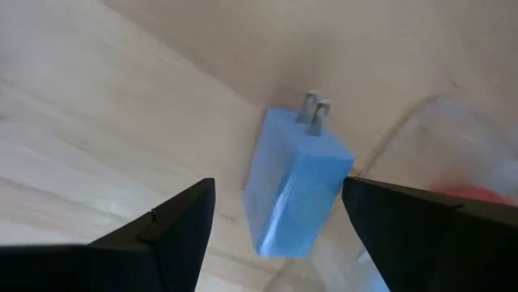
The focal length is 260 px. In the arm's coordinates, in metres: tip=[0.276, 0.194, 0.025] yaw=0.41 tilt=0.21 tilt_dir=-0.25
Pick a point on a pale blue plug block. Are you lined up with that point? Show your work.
Pale blue plug block: at (295, 191)
Where the gripper would land: (283, 190)
Gap right in the picture ~ 0.003 m
Gap up in the picture ~ 0.004 m
Picture right, in the arm's axes = (cos(yaw), sin(yaw)) = (cos(0.41), sin(0.41)) = (0.917, 0.399)
Picture up, in the arm's axes = (-sin(yaw), cos(yaw)) = (-0.399, 0.917)
Move = gap right * picture right + gap up * picture up = 0.003 * (0.917, 0.399) + 0.004 * (-0.399, 0.917) = (0.001, 0.005) m
Target = tip + move = (0.276, 0.194) + (0.001, 0.005) = (0.277, 0.199) m
Distance to move = sqrt(0.001**2 + 0.005**2) = 0.005 m
Lined up (within 0.02 m)? 0.005 < 0.02, so yes
